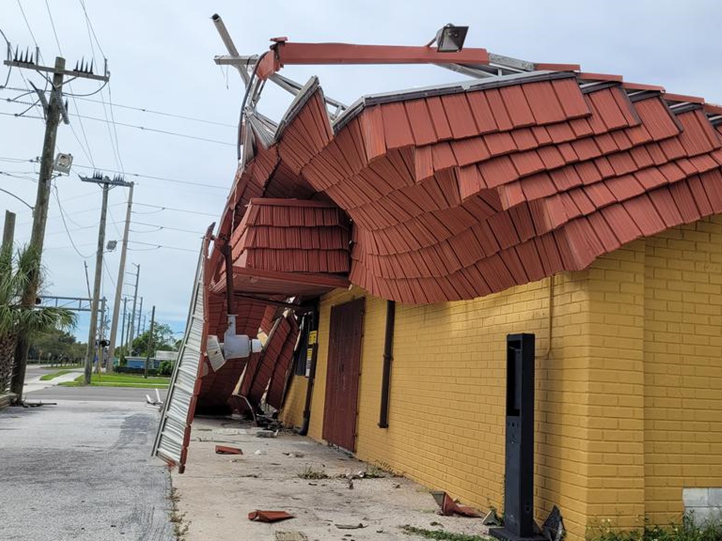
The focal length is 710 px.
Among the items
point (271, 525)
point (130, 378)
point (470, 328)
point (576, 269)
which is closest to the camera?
point (576, 269)

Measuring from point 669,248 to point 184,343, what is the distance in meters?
5.58

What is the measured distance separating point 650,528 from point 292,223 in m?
6.50

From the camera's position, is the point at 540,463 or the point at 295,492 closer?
the point at 540,463

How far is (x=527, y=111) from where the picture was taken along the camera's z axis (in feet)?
17.5

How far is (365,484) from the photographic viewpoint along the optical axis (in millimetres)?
8231

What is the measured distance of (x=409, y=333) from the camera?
30.2 feet

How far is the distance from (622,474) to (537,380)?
3.39ft

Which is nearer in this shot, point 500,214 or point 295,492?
point 500,214

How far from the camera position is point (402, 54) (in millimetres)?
6138

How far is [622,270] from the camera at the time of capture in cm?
537

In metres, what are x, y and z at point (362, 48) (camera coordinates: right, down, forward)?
(0.01, -1.91, 6.10)

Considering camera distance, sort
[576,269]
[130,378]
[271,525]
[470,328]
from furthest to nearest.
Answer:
[130,378]
[470,328]
[271,525]
[576,269]

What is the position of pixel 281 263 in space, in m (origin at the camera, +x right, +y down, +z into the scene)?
(-1.14, -0.10, 10.28)

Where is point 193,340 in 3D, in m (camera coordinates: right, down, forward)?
(-1.98, 0.83, 8.56)

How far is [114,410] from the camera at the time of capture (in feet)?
62.2

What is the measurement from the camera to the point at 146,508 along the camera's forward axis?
21.7 ft

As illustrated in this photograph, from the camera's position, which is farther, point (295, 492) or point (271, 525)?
point (295, 492)

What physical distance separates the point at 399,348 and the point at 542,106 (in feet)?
15.7

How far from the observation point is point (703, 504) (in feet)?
17.5

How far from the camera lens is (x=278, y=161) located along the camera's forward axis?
9.18 meters

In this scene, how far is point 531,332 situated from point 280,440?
821 cm

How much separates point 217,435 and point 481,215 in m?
9.19
